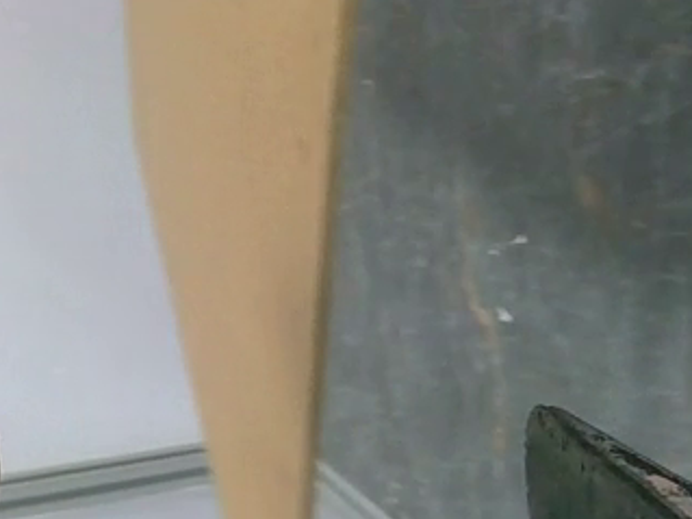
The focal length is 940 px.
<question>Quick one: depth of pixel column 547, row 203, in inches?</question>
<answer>21.0</answer>
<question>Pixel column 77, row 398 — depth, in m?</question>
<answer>0.810</answer>
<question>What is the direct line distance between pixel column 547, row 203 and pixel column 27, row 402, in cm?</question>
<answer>48.8</answer>
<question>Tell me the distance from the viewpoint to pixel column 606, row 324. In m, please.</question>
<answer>0.503</answer>
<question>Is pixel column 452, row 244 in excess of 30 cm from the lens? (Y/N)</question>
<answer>Y</answer>
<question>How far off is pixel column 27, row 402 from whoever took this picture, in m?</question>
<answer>0.787</answer>
